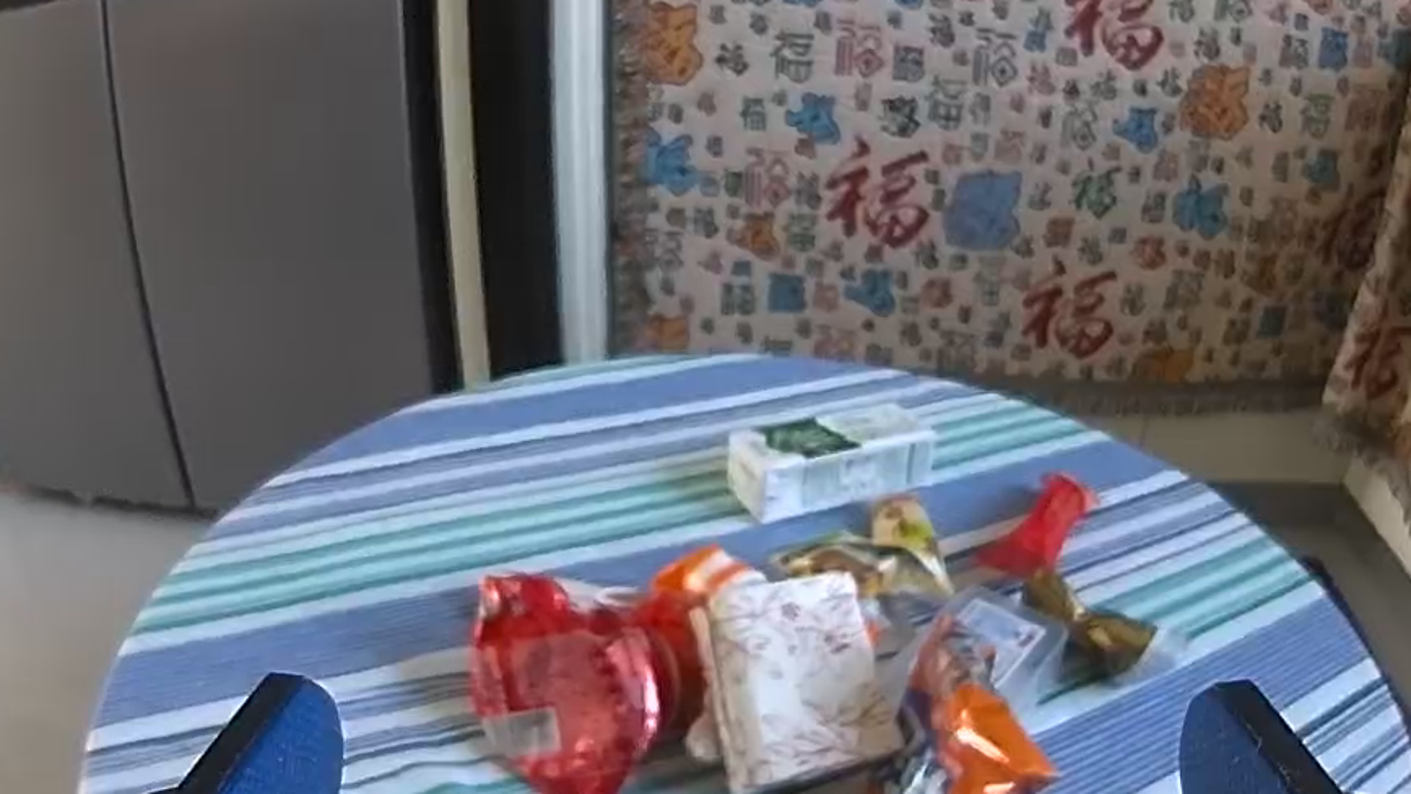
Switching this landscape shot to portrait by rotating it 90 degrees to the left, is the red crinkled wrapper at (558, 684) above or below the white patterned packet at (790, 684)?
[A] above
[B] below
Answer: B
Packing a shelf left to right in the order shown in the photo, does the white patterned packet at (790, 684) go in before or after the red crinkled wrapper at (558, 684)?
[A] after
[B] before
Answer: A
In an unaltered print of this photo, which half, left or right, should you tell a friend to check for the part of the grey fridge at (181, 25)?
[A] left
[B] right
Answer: A
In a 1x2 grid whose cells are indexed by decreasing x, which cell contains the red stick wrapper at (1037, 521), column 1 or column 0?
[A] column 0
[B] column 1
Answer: A
